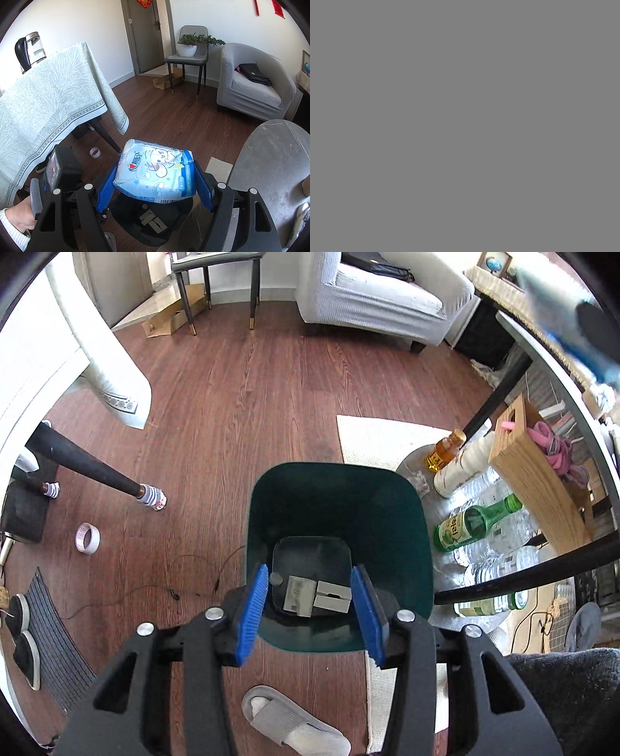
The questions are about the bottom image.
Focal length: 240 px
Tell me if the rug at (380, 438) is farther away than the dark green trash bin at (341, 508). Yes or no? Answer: yes
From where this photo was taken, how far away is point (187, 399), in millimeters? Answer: 670 millimeters
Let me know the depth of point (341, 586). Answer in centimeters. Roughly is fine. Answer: 47 centimeters
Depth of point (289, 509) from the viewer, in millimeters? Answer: 405 millimeters
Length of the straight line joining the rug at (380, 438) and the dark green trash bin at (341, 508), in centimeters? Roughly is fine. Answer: 37 centimeters
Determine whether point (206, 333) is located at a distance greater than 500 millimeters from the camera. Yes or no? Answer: yes
